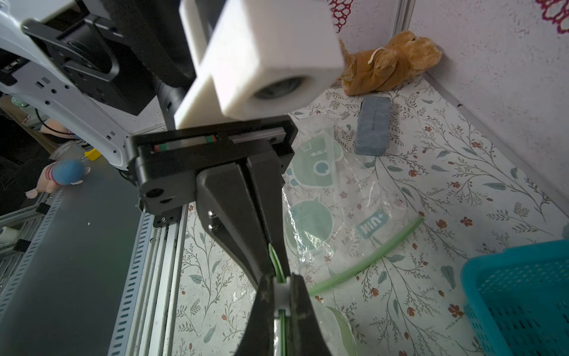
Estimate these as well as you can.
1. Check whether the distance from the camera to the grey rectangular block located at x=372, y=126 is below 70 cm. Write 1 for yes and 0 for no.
1
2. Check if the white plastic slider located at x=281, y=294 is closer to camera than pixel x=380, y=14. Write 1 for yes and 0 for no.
1
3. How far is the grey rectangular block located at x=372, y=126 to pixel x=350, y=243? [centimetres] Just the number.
26.3
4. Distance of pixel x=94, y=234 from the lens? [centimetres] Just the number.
54.5
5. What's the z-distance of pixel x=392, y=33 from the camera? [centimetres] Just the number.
66.2
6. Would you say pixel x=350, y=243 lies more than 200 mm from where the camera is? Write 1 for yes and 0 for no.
1
